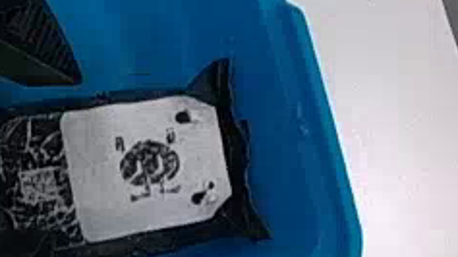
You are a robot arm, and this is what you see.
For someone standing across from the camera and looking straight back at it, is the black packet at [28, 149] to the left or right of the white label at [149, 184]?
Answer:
Right.
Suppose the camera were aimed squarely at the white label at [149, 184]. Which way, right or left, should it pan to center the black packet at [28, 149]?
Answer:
Left.
